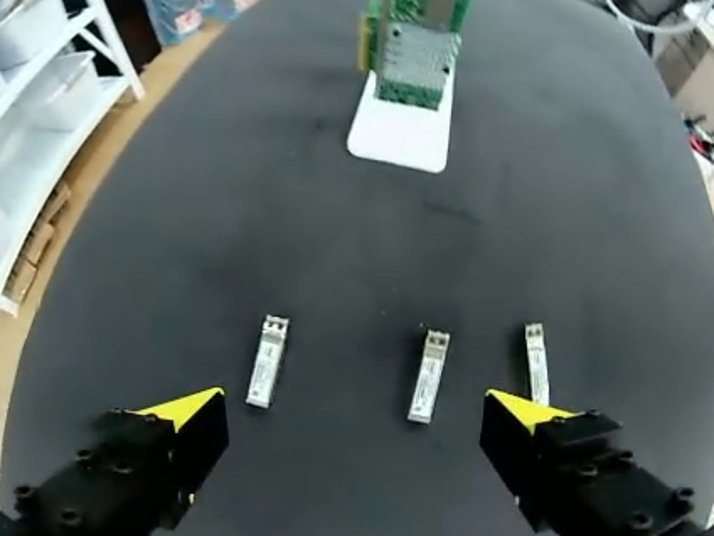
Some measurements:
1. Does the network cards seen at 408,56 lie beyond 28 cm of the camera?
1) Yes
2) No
2
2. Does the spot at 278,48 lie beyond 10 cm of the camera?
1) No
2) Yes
2
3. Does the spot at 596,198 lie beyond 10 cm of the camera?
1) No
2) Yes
2
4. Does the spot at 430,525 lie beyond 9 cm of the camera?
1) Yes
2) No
1
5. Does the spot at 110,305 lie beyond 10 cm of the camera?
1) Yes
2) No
1
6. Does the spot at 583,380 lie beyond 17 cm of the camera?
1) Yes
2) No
1
